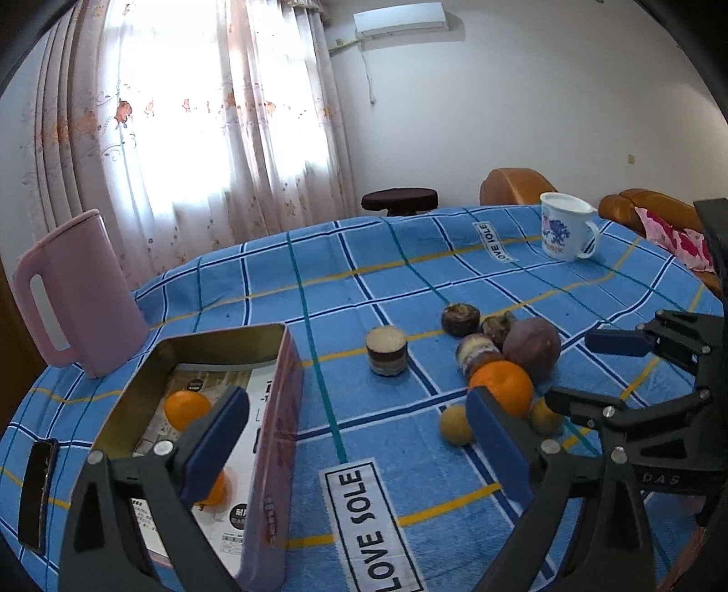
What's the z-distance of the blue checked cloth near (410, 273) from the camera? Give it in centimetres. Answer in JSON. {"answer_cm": 37.0}
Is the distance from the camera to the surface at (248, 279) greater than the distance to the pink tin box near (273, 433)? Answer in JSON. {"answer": true}
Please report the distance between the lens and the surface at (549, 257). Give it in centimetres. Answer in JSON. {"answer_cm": 37.5}
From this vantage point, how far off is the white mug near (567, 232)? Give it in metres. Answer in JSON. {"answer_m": 0.328}
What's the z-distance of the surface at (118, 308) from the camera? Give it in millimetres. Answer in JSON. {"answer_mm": 281}
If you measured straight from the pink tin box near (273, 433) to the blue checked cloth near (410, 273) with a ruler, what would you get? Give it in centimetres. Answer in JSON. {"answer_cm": 28.3}
